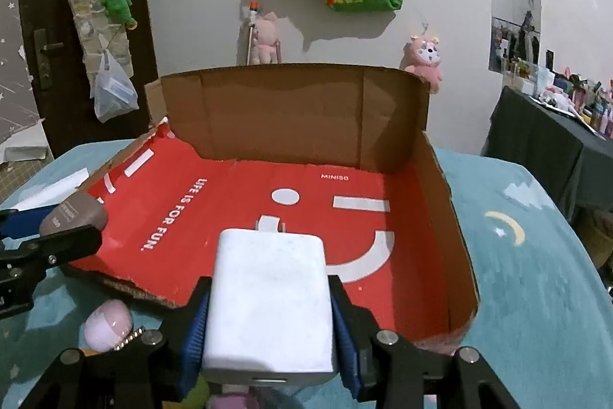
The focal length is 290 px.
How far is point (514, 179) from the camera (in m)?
0.344
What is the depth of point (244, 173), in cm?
38.4
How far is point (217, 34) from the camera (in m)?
1.259
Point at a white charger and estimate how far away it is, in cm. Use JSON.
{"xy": [268, 334], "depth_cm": 8.6}
